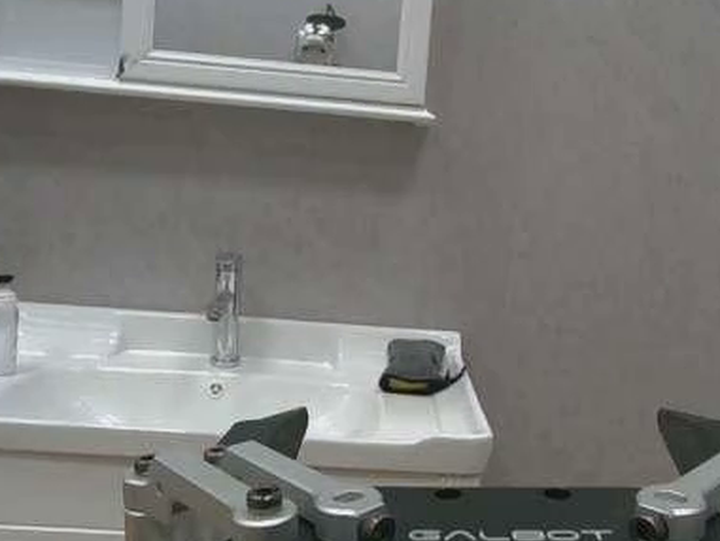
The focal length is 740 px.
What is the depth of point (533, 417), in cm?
133.6
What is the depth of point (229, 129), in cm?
123.7
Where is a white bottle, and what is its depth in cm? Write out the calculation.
Pixel: (0, 299)
Endpoints: (2, 275), (2, 375)
Apparent span = 375 − 275 = 100 px
Actual span ≈ 14.4 cm
Distance = focal length × actual span ÷ apparent span = 740 × 14.4 ÷ 100 = 106.6 cm
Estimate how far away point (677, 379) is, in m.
1.34
